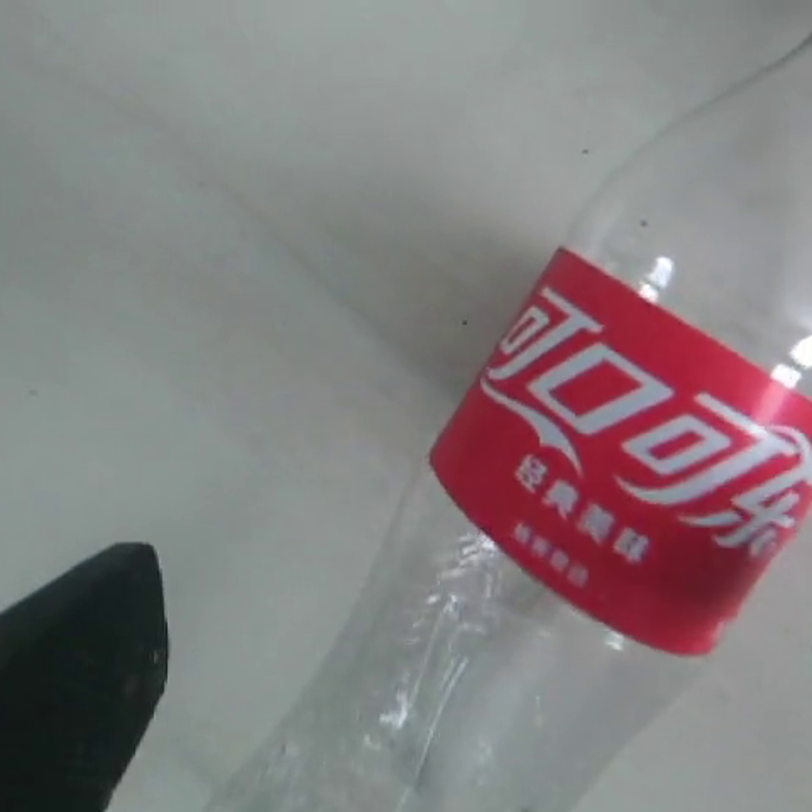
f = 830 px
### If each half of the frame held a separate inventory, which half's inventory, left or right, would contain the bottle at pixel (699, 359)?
Right

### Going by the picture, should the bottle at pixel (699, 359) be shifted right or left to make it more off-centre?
Right

